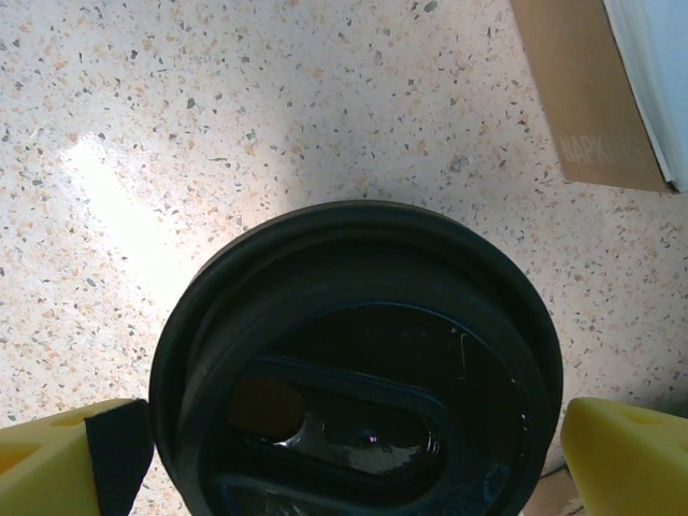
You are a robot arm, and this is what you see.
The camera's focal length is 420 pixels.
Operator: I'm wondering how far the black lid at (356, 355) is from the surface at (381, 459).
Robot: The distance is about 2.4 cm.
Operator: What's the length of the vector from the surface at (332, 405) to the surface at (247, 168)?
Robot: Roughly 12.8 cm in a straight line.
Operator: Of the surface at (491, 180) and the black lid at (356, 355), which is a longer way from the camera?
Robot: The surface at (491, 180) is further.
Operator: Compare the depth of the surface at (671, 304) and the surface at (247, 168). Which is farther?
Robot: That would be the surface at (671, 304).
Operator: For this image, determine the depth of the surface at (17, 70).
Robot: Estimated at 16.6 cm.
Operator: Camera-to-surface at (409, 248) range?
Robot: 8.0 cm.
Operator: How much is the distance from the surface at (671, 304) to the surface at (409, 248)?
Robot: They're about 20.2 cm apart.
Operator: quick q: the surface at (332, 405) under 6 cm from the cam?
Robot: no
